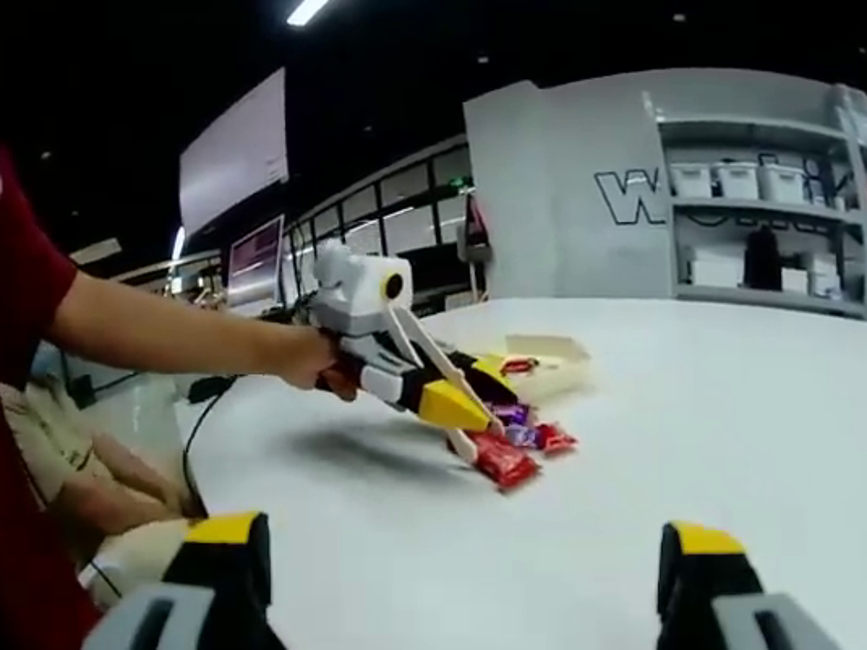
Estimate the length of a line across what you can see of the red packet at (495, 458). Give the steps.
Physical span ≈ 3.0 cm
Edge pixels: (482, 472), (511, 444)
Span in pixels = √((511 − 482)² + (472 − 444)²) = 40 px
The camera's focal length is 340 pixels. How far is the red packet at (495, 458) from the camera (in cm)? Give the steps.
Depth = focal length × physical span / span in pixels = 340 × 3.0 / 40 = 25.5 cm
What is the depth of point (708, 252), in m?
1.87
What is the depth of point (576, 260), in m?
2.51
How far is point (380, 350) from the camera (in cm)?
26.2
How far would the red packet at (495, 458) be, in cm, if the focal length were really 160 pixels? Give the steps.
Depth = focal length × physical span / span in pixels = 160 × 3.0 / 40 = 12.0 cm
